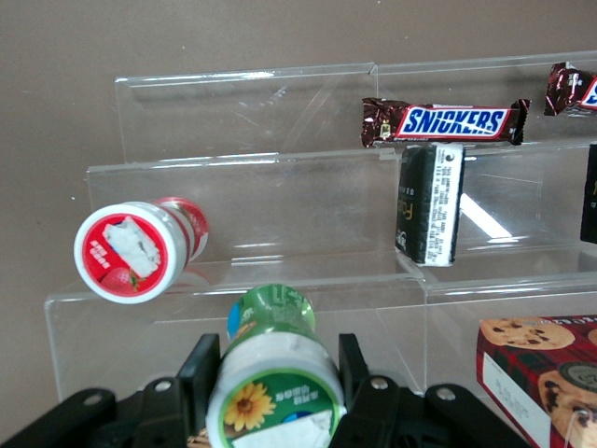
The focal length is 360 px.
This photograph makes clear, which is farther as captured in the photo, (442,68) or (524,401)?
(442,68)

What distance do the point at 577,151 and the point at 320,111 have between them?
25.7cm

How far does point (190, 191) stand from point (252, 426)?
10.41 inches

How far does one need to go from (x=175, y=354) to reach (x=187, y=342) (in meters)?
0.019

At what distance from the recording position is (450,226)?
22.1cm

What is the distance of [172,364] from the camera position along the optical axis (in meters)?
0.379

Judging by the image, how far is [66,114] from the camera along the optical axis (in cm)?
34.5

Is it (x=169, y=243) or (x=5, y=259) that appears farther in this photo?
(x=5, y=259)

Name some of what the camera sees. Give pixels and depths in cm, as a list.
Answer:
- green gum (273, 383): 13.2 cm
- red bottle (140, 248): 19.0 cm

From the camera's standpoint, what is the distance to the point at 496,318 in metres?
0.223

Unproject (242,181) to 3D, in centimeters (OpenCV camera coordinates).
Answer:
(-6.0, -4.3, 35.5)

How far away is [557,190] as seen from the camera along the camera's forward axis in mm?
356

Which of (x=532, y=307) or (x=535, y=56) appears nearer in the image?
(x=532, y=307)

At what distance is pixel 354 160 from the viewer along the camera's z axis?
0.354 metres

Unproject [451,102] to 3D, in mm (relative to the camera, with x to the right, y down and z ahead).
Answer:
(145, -120, 349)

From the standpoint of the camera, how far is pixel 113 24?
13.20 inches

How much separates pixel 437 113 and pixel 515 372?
0.210 m

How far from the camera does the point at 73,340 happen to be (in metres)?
0.375
